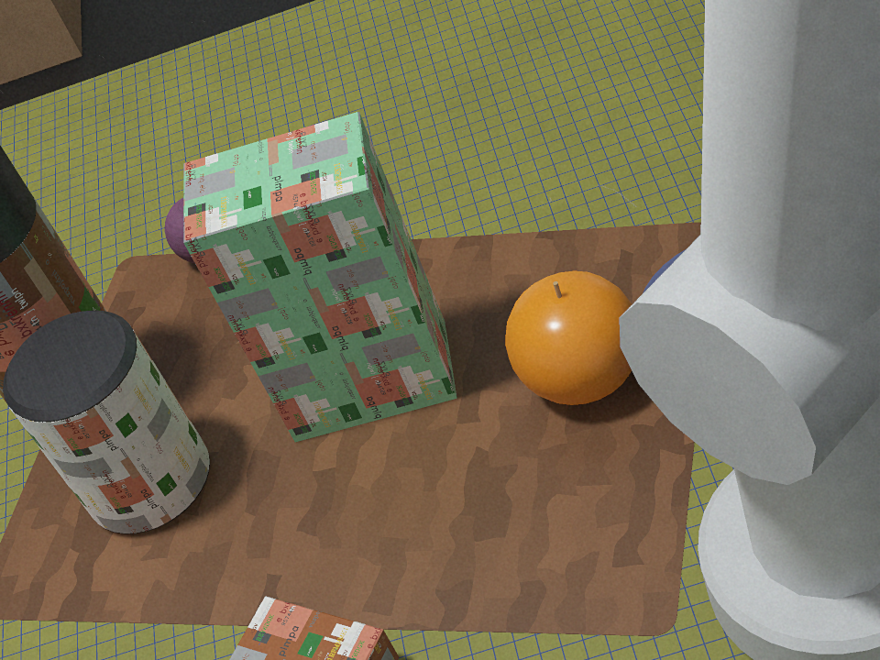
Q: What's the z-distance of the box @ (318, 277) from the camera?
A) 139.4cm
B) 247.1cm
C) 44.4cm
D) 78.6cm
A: D) 78.6cm
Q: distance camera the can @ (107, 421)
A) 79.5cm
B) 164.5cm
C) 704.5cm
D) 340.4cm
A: A) 79.5cm
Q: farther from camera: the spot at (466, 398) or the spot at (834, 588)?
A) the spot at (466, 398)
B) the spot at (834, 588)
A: A) the spot at (466, 398)
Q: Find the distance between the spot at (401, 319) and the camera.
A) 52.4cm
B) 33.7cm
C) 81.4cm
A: C) 81.4cm
